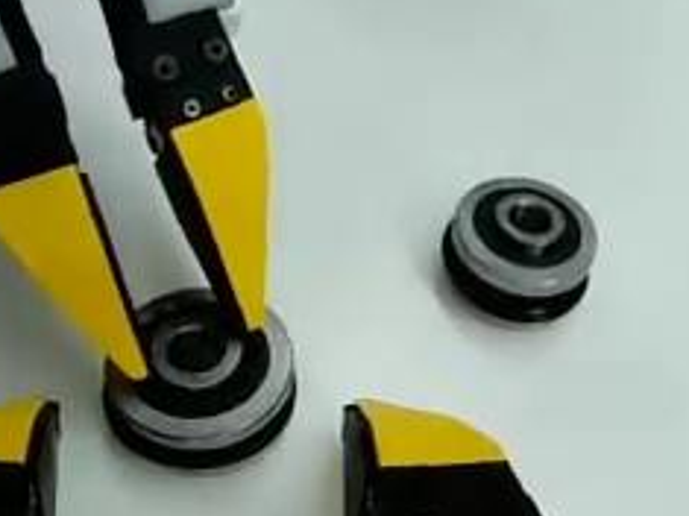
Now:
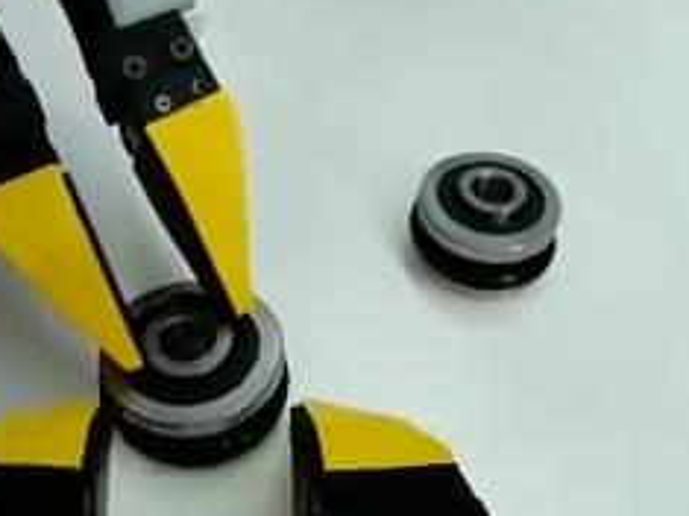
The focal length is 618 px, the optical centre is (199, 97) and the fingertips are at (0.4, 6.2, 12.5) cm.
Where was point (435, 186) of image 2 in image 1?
[471, 210]
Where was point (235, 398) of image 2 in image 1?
[241, 414]
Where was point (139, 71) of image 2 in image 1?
[169, 73]
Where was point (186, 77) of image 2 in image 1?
[218, 82]
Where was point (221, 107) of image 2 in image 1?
[251, 115]
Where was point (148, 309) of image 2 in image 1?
[157, 315]
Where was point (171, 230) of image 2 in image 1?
[189, 235]
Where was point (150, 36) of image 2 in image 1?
[184, 35]
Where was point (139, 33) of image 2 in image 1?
[172, 31]
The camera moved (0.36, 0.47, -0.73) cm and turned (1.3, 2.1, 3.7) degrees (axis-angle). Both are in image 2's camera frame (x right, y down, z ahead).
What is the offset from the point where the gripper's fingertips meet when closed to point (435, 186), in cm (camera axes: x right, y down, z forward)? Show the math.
Match in image 1: (471, 210)
Lens distortion: too large to triangulate
Estimated depth ≈ 16.2 cm
Right of the camera ≈ 6.6 cm
Down from the camera ≈ 2.5 cm
Offset = (right, down, depth) - fingertips = (6.6, 2.5, 16.2) - (0.4, 6.2, 12.5) = (6.2, -3.7, 3.7) cm
Is that point where the fingertips would close? no
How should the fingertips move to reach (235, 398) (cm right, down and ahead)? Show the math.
Match in image 1: (241, 414)
Lens distortion: too large to triangulate
Estimated depth ≈ 11.9 cm
Right of the camera ≈ 0.8 cm
Down from the camera ≈ 6.3 cm
Offset = (right, down, depth) - fingertips = (0.8, 6.3, 11.9) - (0.4, 6.2, 12.5) = (0.4, 0.1, -0.6) cm
Is that point where the fingertips would close? yes
